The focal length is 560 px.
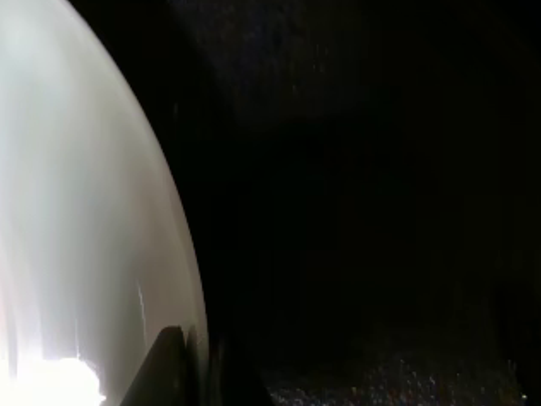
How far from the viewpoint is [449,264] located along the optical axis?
11.1cm

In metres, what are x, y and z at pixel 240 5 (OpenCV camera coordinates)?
(-0.006, -0.038, 0.106)

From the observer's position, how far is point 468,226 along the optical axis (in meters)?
0.111

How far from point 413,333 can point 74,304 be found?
0.213ft

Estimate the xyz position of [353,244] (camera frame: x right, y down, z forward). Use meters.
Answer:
(0.015, 0.008, 0.110)

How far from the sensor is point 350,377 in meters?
0.112

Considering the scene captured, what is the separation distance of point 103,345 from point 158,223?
2.6cm

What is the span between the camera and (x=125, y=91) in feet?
0.330

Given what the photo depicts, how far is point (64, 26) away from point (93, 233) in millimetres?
40

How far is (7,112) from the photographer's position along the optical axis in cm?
10.1

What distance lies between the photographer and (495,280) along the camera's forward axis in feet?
0.366

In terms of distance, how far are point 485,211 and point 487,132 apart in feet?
0.048

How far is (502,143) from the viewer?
0.110m

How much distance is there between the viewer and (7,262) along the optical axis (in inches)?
4.04

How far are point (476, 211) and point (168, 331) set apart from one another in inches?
2.43

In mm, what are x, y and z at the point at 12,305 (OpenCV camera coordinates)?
(-50, 20, 103)

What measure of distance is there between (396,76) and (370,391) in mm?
60

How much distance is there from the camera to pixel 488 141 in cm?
11.0
